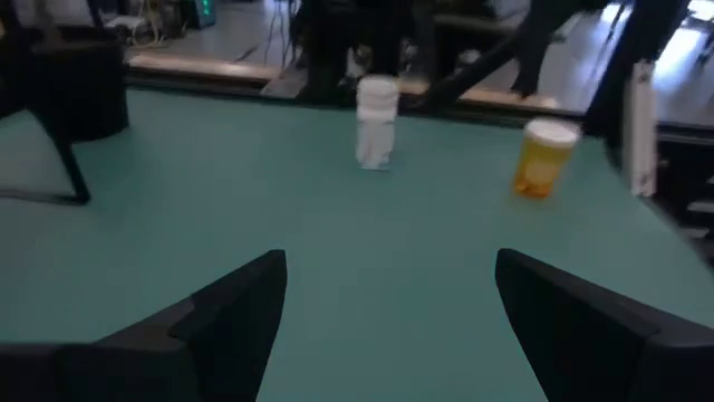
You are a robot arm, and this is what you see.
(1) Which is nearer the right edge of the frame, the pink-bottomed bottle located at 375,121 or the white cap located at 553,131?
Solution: the white cap
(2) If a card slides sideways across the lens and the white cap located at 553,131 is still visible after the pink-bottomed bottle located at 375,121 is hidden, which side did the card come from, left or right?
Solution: left
